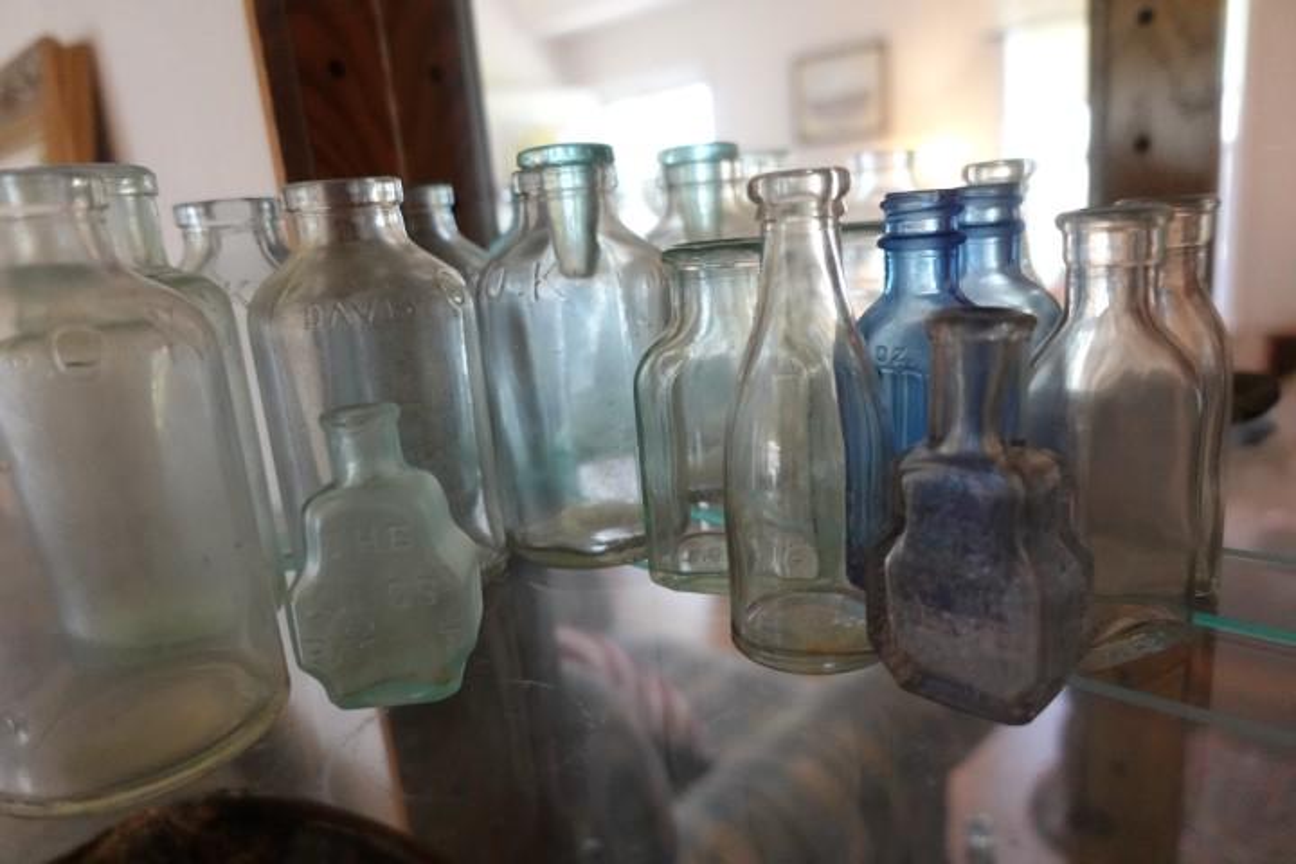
Edge to edge, the bottle with green tint at column 382, row 573 spans 2.0 inches.
The physical length of the glass bottle at column 803, row 445 comes to roughly 5.6 inches.
In the real world, the longest dimension of the bottle with green tint at column 382, row 573 is about 3.2 inches.
When the bottle lip at column 342, row 193 is compared to the small embossed bottle at column 373, row 350, the one with the greater longest dimension is the small embossed bottle.
From the image, the width of the glass bottle at column 803, row 445 is estimated at 1.8 inches.
The estimated width of the small embossed bottle at column 373, row 350 is 2.8 inches.
